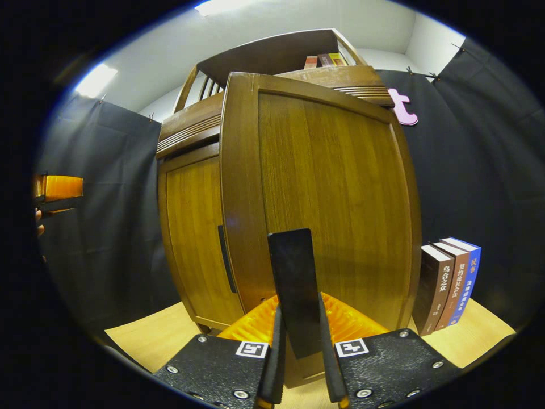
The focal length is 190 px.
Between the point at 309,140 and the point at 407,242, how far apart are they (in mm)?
240

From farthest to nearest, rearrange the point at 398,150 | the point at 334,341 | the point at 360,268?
1. the point at 398,150
2. the point at 360,268
3. the point at 334,341

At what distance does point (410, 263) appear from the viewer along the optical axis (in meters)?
0.233

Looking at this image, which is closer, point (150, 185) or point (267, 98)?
point (267, 98)

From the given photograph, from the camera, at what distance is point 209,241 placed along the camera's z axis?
14.47 inches

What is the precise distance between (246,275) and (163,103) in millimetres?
2748

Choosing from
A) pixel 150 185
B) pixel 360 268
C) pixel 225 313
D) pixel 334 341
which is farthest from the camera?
pixel 150 185

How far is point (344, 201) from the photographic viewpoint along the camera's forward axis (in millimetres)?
206

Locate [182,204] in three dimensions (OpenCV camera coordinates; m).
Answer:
(-0.214, -0.002, 0.392)

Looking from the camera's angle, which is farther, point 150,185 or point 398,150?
point 150,185

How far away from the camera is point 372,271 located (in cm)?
21.0

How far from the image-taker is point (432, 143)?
0.558 m

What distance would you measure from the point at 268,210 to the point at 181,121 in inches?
16.14

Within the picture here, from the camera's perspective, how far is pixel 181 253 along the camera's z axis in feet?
1.298

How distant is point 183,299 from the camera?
1.341 feet

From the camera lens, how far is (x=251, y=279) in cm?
15.3

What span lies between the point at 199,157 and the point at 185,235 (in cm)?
20.4

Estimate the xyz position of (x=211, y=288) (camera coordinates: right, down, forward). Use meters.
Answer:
(-0.152, 0.223, 0.373)

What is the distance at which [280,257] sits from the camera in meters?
0.118

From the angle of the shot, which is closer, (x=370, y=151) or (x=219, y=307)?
(x=370, y=151)

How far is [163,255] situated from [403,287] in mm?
1250

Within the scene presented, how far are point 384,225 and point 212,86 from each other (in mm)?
939

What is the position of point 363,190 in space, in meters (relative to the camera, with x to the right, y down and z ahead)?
(0.119, -0.021, 0.215)
